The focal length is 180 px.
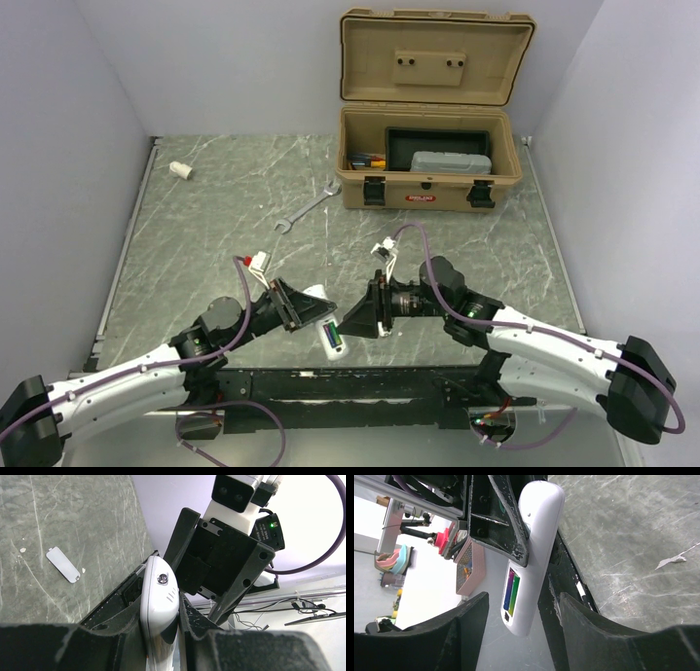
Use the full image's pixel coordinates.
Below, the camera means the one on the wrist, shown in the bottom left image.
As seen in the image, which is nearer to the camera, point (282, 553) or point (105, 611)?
point (105, 611)

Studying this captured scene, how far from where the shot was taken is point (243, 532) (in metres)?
0.198

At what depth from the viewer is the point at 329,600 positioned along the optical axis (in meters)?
0.718

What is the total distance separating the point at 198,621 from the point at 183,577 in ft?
0.460

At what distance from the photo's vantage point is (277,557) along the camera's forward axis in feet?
2.355

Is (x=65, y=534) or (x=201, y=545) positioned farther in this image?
(x=65, y=534)

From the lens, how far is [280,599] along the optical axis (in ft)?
2.421

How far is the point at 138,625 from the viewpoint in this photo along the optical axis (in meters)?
0.087

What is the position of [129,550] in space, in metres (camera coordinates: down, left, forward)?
(-0.068, 0.128, 0.524)

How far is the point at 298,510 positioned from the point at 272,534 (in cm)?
52.8

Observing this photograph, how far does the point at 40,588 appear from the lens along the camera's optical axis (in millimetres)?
241

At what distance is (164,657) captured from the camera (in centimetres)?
10.7

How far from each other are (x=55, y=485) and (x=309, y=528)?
2.623 ft

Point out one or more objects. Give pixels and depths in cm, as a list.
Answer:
- remote (159, 593): 9.0 cm

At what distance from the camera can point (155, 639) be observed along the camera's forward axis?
0.095 m

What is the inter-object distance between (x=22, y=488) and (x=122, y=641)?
0.981ft

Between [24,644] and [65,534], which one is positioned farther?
[65,534]

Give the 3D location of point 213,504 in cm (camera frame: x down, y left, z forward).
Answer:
(-8.2, -4.9, 20.6)
